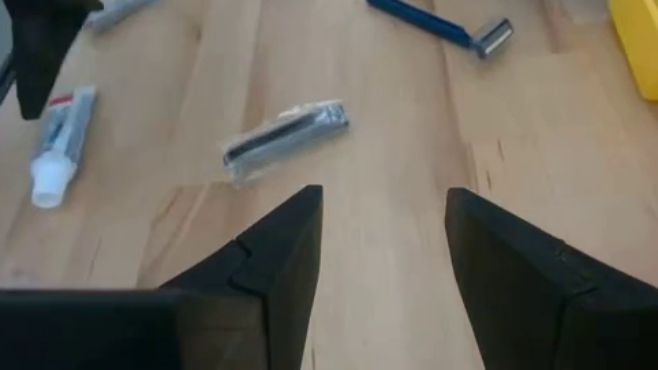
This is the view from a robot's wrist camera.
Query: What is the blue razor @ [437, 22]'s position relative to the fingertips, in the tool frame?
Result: I'd say 5.0 centimetres right, 1.5 centimetres up and 22.3 centimetres forward.
